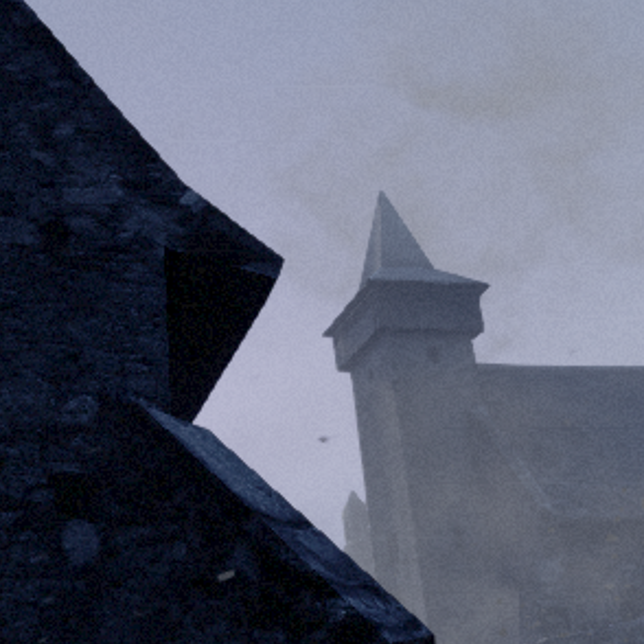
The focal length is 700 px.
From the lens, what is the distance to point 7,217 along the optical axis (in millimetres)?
3888

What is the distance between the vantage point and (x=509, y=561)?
803 inches

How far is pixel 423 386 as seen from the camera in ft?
75.2

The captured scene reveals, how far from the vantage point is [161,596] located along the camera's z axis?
120 inches

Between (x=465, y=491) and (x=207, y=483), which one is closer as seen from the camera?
(x=207, y=483)

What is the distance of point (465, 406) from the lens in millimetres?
23093

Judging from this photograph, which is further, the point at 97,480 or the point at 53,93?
the point at 53,93

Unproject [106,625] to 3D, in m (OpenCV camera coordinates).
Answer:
(-1.03, 1.45, 3.10)

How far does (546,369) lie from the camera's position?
26.7 m

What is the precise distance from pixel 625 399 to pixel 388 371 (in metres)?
8.84

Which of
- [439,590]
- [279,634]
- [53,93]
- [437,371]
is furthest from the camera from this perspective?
[437,371]

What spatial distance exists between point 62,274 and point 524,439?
67.0 ft

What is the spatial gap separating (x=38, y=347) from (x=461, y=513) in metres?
19.5

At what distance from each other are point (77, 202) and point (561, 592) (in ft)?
56.6

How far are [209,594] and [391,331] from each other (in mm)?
20664

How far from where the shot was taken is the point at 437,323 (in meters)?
23.9

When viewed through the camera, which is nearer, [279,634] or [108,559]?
[279,634]

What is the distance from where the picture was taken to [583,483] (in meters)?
21.0

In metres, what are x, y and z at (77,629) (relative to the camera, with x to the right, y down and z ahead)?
(-1.18, 1.49, 3.11)

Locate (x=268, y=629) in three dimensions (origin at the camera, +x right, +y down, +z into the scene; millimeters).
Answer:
(-231, 1300, 2810)

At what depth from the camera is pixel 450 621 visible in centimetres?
1981

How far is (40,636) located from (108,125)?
2979mm

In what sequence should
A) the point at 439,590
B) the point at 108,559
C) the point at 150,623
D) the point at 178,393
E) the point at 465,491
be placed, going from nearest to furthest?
1. the point at 150,623
2. the point at 108,559
3. the point at 178,393
4. the point at 439,590
5. the point at 465,491
